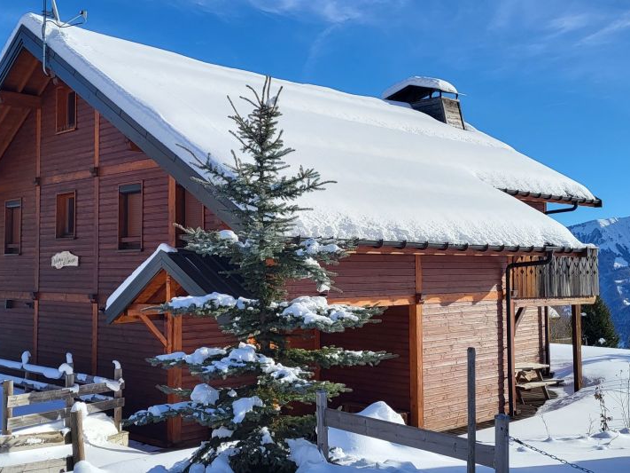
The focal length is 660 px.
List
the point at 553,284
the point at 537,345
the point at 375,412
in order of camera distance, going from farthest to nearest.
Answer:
the point at 537,345, the point at 553,284, the point at 375,412

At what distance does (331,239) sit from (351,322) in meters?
1.10

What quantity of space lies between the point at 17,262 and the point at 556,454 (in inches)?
515

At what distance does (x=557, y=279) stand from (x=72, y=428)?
1302 cm

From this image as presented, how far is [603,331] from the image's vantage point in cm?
3294

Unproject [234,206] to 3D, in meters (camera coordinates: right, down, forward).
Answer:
(-1.13, -0.42, 9.24)

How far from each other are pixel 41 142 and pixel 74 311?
14.1 ft

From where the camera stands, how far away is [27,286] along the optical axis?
52.3 feet

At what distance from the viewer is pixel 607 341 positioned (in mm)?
32629

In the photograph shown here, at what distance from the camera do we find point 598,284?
18280 mm

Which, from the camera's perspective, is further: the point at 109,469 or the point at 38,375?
the point at 38,375

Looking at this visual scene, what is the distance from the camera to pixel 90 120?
1433 centimetres

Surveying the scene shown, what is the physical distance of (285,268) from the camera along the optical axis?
303 inches

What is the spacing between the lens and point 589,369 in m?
21.0

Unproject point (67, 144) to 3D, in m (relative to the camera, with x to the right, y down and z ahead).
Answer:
(-5.62, -2.10, 14.91)

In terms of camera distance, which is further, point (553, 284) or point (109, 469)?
point (553, 284)

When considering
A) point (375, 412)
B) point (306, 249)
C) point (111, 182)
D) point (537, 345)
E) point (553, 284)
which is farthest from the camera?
point (537, 345)

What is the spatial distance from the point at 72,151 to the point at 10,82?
2.53m

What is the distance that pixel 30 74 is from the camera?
50.1 ft

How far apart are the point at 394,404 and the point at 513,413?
328cm

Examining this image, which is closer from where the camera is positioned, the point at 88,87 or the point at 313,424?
the point at 313,424

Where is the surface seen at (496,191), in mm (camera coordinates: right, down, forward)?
(4603, -1145, 16827)

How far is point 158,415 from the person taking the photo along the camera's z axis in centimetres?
707
